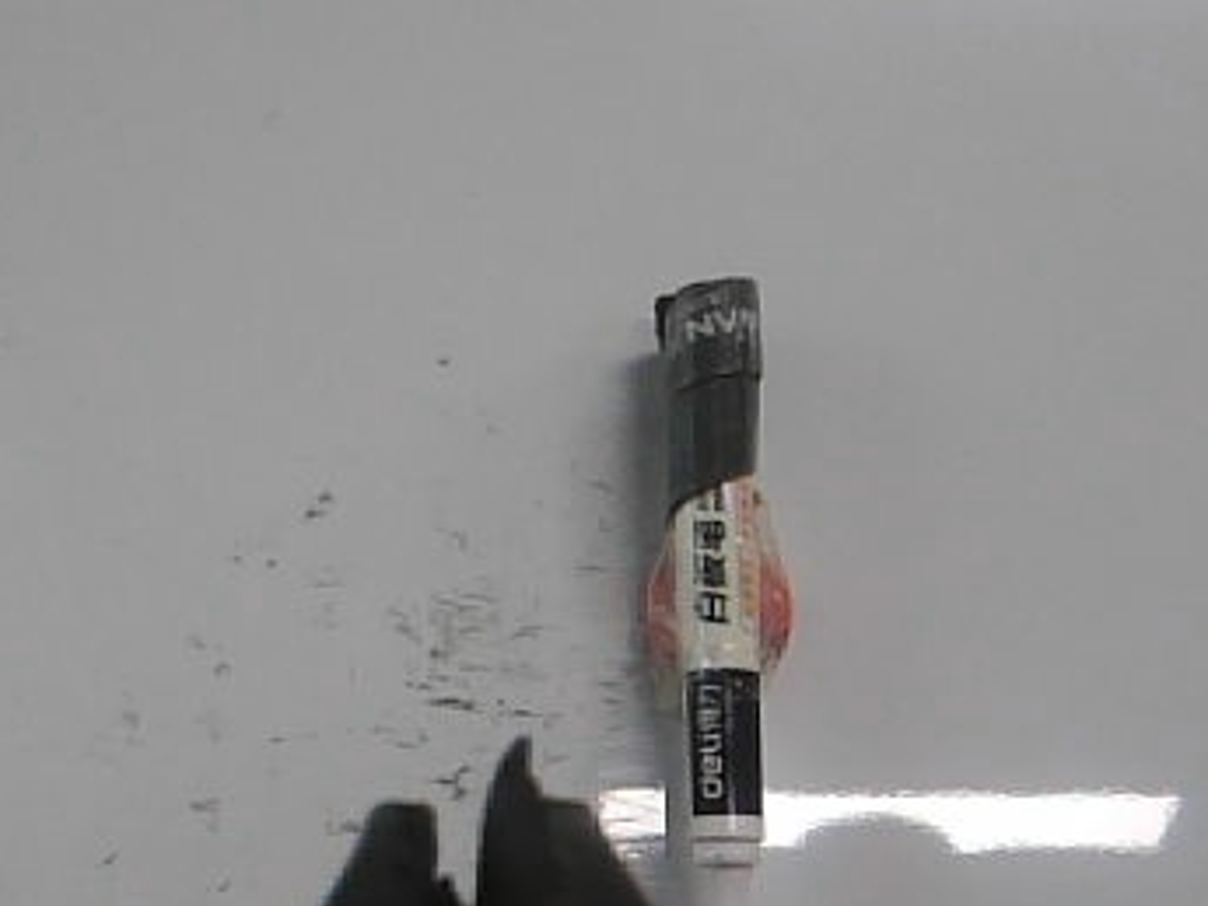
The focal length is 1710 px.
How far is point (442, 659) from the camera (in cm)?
34.8
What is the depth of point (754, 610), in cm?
32.7
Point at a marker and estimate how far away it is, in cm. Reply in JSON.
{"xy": [716, 585], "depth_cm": 32.6}
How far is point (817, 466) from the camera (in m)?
0.355
